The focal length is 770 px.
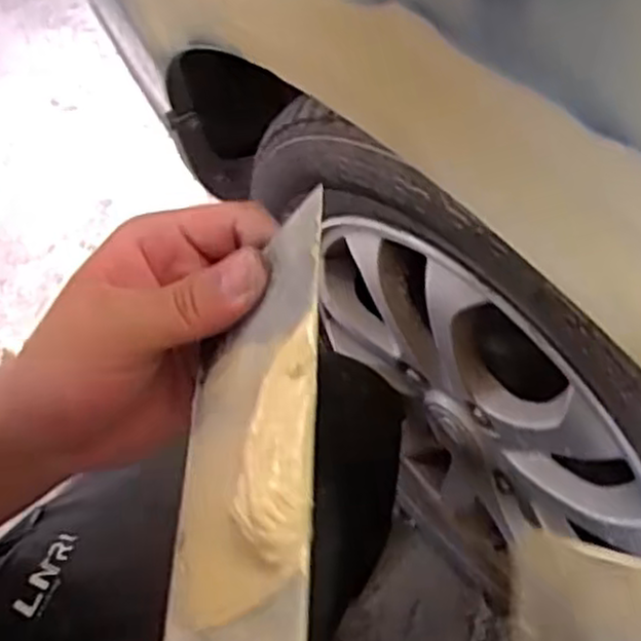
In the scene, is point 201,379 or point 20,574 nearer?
point 201,379

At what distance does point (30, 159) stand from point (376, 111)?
1.19m

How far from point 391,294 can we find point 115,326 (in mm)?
354

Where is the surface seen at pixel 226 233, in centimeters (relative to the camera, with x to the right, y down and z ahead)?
(-3.5, -3.3, 28.8)

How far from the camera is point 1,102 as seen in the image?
54.45 inches

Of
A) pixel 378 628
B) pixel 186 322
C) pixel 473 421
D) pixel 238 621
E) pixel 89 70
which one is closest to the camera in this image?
pixel 238 621

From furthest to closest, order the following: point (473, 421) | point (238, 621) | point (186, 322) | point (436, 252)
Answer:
point (473, 421)
point (436, 252)
point (186, 322)
point (238, 621)

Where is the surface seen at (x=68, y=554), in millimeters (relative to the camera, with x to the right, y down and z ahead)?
(-168, 155, 538)

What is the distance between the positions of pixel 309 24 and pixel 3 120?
119.7 centimetres

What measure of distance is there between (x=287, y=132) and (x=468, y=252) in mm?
192

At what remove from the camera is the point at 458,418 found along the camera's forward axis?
2.052 ft

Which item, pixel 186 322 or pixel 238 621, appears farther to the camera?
pixel 186 322

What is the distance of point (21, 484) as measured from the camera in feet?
1.18

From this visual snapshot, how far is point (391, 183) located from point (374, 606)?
1.825ft

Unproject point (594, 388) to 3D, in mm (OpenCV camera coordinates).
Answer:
(156, 38, 433)

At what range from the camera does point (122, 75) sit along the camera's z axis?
1455 millimetres

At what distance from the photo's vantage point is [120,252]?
0.966ft

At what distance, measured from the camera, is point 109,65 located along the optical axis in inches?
58.16

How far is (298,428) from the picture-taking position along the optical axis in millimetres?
229

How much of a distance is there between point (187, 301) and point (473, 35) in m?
0.14

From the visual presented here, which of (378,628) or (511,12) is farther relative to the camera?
(378,628)

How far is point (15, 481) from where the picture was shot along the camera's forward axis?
35.5 cm

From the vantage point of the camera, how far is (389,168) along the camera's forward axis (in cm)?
47.3
